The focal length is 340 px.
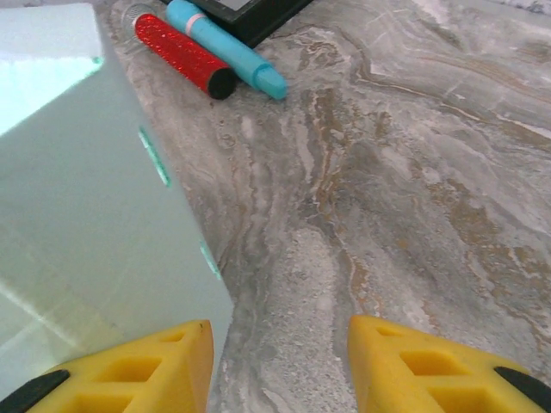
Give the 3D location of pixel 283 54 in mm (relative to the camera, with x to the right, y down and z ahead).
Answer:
(8, -181, 397)

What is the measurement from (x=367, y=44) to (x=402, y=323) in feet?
0.961

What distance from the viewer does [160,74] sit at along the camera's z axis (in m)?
0.448

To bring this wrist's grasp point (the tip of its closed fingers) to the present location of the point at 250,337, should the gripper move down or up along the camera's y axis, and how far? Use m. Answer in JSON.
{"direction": "down", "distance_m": 0.065}

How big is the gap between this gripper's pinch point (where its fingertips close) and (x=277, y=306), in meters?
0.173

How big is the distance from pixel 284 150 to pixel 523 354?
24.1cm

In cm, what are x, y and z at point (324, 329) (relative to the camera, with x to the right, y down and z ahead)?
(3.5, 8.9, 24.4)

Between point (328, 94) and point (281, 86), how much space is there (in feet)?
0.164

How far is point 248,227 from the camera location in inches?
11.87

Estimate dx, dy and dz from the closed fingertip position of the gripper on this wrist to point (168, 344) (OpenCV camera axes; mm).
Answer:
(-25, -5, -18)

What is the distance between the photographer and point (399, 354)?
0.069 meters

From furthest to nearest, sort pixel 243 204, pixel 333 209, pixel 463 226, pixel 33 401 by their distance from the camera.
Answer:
pixel 243 204 → pixel 333 209 → pixel 463 226 → pixel 33 401

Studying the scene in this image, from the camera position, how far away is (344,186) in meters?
0.294

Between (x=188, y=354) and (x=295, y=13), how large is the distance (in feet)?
1.485

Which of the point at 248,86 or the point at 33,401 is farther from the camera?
the point at 248,86

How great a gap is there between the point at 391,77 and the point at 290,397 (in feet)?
0.992

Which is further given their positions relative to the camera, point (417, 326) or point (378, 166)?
point (378, 166)

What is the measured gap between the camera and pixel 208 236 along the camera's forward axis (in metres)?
0.308

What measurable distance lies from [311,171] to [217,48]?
19.7 centimetres

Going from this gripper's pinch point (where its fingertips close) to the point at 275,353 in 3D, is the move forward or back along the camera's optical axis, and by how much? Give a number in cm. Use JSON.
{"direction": "forward", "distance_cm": 15.2}

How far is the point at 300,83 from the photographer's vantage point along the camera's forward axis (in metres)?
0.367

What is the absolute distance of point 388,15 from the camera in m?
0.379

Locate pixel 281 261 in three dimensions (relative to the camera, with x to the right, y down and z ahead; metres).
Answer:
(0.004, 0.045, 0.277)

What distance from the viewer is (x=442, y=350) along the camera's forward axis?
70 millimetres

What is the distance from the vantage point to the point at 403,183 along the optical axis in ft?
0.918

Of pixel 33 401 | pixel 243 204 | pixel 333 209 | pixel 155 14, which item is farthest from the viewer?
pixel 155 14
